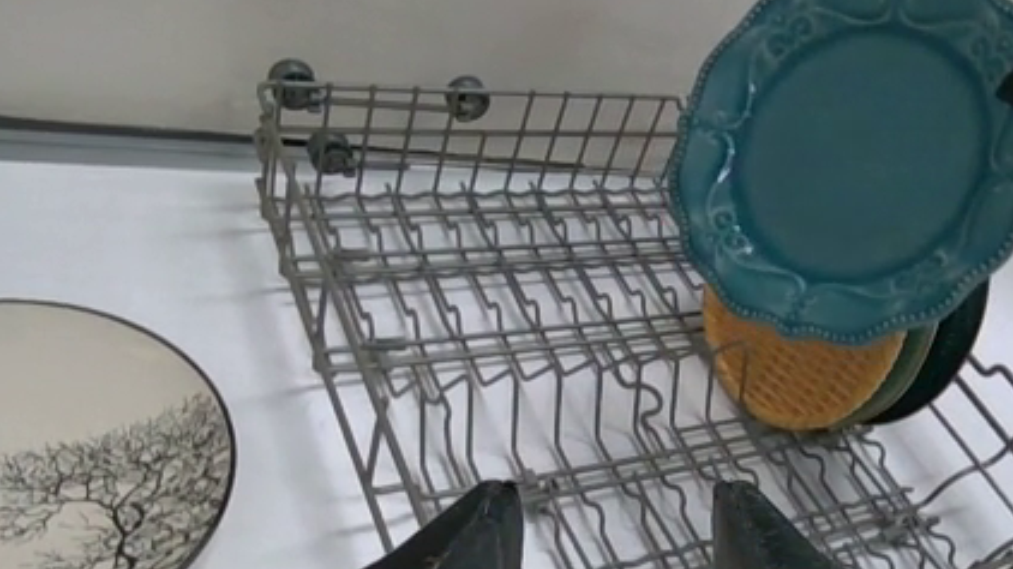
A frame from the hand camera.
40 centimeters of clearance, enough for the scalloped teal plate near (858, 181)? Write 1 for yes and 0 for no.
1

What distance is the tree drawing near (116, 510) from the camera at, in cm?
45.2 centimeters

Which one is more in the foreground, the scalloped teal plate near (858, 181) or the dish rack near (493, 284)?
the scalloped teal plate

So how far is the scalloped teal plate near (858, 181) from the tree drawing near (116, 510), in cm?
40.2 centimeters

